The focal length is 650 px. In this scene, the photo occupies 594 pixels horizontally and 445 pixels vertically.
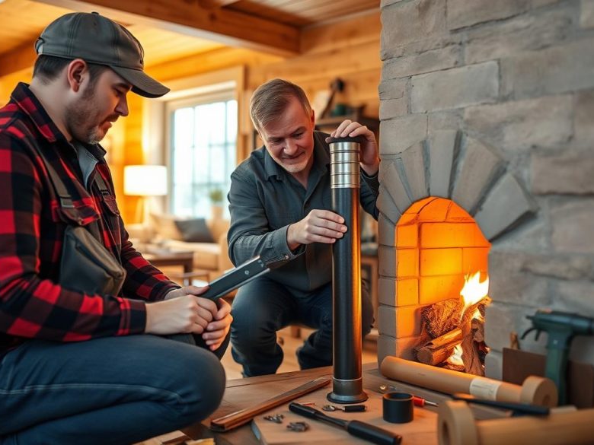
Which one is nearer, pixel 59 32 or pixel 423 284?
pixel 59 32

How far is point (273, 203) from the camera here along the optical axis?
2319mm

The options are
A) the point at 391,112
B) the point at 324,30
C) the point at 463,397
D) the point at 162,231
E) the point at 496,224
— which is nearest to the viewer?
the point at 463,397

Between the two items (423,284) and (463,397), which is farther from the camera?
(423,284)

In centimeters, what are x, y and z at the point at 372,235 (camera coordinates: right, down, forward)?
(56, 10, 476)

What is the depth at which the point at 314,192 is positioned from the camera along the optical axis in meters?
2.33

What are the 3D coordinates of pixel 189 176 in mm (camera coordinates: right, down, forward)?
(-1224, -519, 7403)

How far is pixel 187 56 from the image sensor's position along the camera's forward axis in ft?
22.3

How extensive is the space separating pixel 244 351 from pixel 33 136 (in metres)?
1.10

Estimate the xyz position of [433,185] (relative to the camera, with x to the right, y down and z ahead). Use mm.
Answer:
(398, -106, 1882)

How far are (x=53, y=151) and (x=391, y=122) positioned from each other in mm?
1004

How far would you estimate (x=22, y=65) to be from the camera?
21.2ft

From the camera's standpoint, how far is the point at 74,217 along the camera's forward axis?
153 cm

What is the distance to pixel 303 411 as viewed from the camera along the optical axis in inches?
66.9

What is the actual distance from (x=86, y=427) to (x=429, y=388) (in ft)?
3.04

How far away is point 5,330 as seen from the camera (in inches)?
55.5

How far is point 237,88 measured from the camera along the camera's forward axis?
20.3 ft

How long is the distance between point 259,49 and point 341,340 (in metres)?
3.91

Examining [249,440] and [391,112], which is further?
[391,112]

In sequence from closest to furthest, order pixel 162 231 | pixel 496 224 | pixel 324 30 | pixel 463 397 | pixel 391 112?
pixel 463 397, pixel 496 224, pixel 391 112, pixel 324 30, pixel 162 231

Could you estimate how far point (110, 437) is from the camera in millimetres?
1512

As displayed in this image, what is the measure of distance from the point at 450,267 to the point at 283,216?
2.02ft

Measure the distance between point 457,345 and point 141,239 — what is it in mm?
4973
